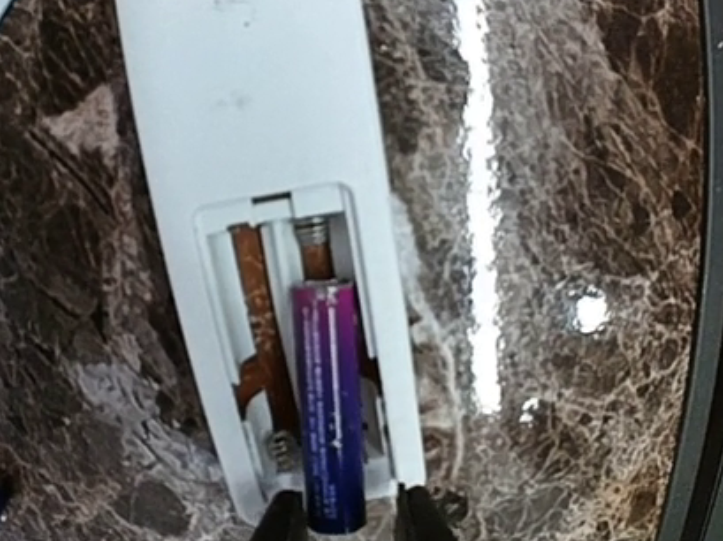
In the wrist camera image, pointing straight at the purple battery located at 327,361 requires the gripper to move up.
